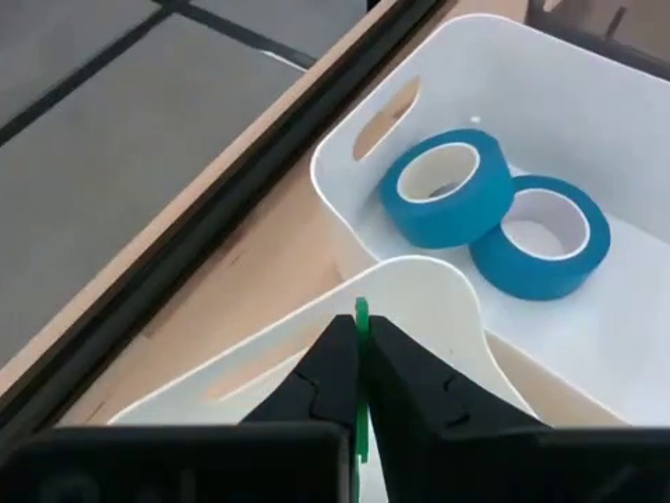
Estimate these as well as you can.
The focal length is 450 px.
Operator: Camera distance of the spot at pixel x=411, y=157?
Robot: 23.8 centimeters
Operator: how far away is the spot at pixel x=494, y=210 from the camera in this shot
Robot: 21.5 centimeters
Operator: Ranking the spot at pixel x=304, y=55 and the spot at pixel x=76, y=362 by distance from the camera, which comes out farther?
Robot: the spot at pixel x=304, y=55
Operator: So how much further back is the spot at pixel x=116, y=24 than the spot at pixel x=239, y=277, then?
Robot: 152.0 centimeters
